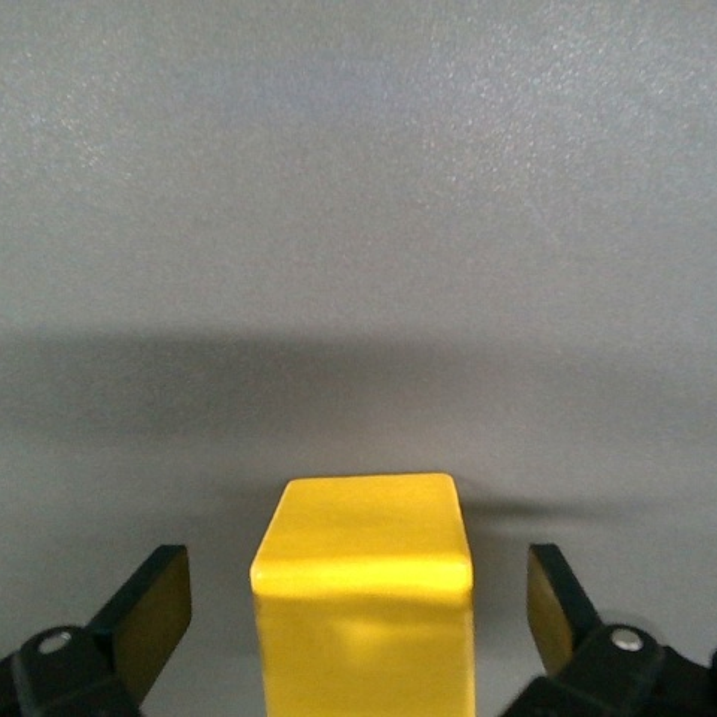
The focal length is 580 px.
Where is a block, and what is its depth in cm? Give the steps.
Pixel: (363, 569)
Edge pixels: (253, 597), (472, 594)
Size in the image = √((472 − 253)² + (597 − 594)²) = 219 px
True size ≈ 4.8 cm
Distance = focal length × true size ÷ size in the image = 580 × 4.8 ÷ 219 = 12.7 cm
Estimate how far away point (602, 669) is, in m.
0.096
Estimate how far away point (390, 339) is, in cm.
16.5
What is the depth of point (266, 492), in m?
0.174
